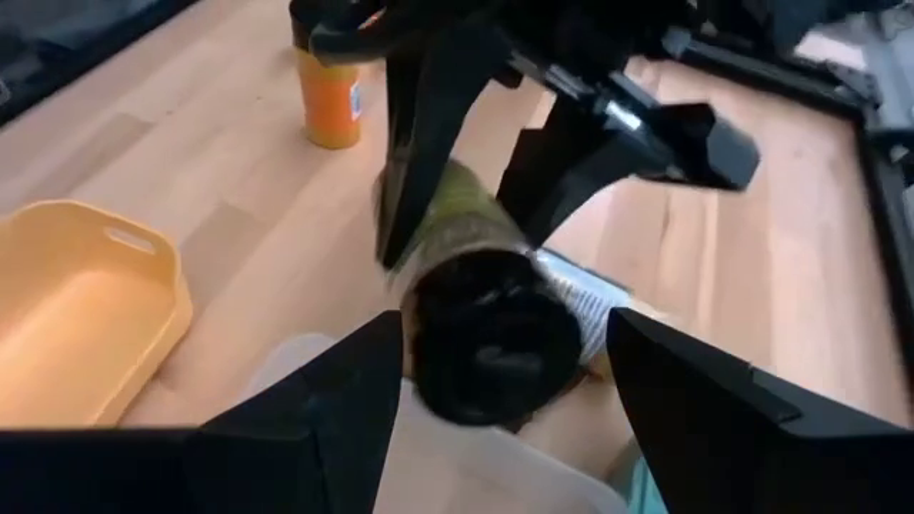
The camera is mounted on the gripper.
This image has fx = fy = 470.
Tell me how far the end effector's fingertips are from the black lid at (491, 343). 4 mm.
